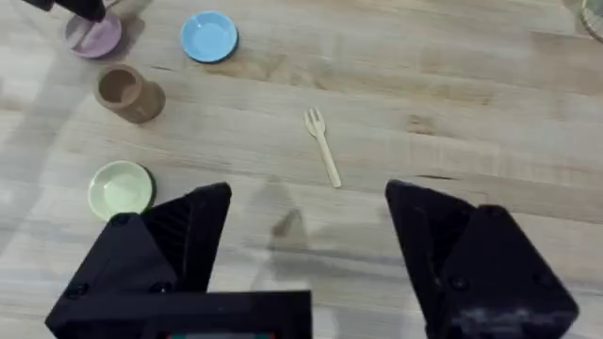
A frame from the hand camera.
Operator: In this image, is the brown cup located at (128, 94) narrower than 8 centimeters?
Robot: Yes.
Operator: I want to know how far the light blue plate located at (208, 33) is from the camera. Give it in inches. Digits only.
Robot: 19.3
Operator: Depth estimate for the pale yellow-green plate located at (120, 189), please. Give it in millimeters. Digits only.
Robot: 444
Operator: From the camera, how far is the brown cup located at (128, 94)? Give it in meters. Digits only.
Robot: 0.448
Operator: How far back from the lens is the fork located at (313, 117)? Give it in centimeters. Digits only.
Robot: 47.2
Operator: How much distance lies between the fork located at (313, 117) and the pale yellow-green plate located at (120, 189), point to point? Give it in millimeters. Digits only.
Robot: 269
